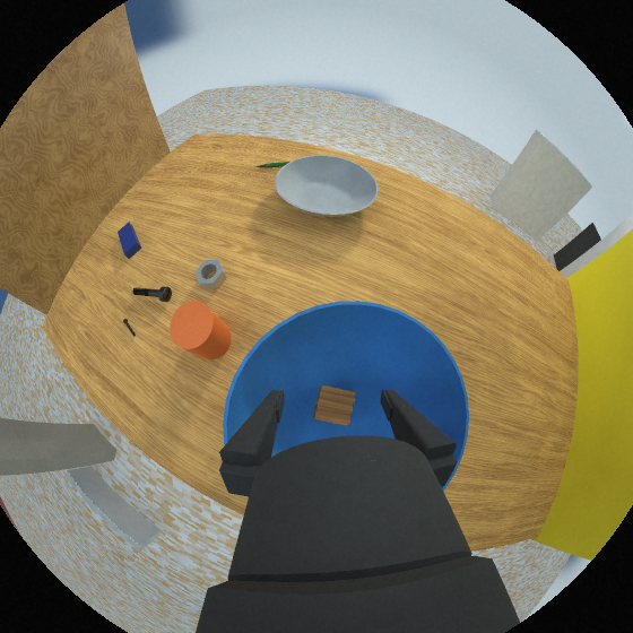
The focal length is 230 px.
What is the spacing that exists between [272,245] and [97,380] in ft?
1.02

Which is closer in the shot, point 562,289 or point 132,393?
point 132,393

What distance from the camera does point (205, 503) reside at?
0.83 metres

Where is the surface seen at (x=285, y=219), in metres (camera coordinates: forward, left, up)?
(0.296, 0.043, 0.134)

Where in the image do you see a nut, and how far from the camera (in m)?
[207, 270], 0.255 m

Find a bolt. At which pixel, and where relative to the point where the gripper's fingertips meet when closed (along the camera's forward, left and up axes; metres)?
[162,293], offset (0.095, 0.194, 0.077)

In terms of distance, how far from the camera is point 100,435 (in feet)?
2.73

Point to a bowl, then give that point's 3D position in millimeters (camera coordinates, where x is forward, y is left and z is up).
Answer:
(352, 362), at (222, -35, -45)

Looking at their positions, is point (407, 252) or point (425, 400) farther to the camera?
point (407, 252)

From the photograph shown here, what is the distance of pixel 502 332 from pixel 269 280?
331 millimetres

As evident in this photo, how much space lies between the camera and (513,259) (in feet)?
1.01

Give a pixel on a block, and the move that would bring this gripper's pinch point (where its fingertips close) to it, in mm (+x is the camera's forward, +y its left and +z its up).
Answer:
(129, 240), offset (127, 304, 169)

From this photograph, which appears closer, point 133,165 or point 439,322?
point 439,322

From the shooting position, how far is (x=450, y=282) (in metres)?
0.28

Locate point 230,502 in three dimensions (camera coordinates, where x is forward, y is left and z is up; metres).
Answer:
(0.173, 0.091, -0.196)

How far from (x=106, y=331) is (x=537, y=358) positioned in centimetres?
65.5

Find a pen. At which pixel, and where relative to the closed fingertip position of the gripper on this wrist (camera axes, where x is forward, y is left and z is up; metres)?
(274, 165), offset (0.200, 0.084, 0.312)

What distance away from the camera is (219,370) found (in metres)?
0.22

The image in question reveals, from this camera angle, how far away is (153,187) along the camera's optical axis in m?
0.33

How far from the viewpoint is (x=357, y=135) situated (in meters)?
1.99

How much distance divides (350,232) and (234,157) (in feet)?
0.96

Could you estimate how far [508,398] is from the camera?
22.3cm

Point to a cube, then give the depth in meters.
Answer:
(334,405), 0.185 meters
